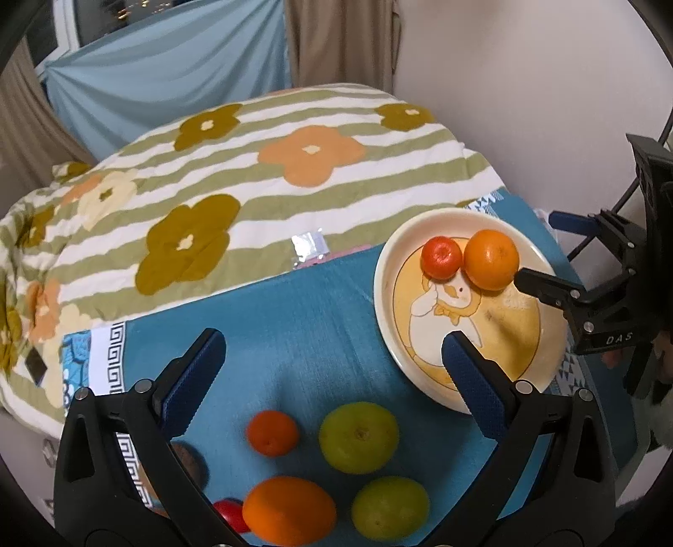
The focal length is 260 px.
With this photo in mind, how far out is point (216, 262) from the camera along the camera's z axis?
45.6 cm

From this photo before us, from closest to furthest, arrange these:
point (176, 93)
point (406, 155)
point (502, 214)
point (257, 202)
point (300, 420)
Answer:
point (300, 420), point (502, 214), point (257, 202), point (406, 155), point (176, 93)

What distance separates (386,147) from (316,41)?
2.404ft

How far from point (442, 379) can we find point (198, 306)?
0.752 feet

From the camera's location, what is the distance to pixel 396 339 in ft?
0.590

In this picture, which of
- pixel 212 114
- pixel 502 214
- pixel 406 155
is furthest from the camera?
pixel 212 114

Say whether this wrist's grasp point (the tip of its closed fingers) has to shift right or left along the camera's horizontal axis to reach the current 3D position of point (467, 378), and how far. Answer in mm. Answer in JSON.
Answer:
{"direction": "right", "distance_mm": 50}

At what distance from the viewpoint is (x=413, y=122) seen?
0.747 meters

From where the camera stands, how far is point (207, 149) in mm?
702

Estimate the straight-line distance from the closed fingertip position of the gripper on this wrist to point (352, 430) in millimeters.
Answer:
68

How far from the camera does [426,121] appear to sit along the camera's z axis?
0.740 meters

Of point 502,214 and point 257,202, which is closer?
point 502,214

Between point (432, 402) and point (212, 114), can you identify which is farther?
point (212, 114)

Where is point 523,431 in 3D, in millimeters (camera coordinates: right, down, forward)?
(50, 46, 43)

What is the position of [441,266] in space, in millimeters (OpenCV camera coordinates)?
(92, 8, 213)

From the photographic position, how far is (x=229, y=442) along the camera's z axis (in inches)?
6.04

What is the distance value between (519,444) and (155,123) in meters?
1.542

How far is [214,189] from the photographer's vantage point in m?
0.580

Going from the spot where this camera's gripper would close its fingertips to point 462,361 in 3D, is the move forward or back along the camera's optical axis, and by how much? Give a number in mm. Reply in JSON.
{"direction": "back", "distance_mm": 43}

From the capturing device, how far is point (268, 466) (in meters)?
0.144

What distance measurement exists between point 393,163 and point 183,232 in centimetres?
54.8

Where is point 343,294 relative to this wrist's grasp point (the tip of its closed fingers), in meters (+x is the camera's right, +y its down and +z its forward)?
(0.008, -0.001, 0.102)

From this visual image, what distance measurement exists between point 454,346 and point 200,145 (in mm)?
898

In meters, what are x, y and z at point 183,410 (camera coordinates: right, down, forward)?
(-0.051, 0.051, 0.065)

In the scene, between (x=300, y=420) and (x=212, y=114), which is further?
(x=212, y=114)

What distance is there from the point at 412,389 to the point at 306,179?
0.536 meters

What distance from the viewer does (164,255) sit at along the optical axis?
1.599 feet
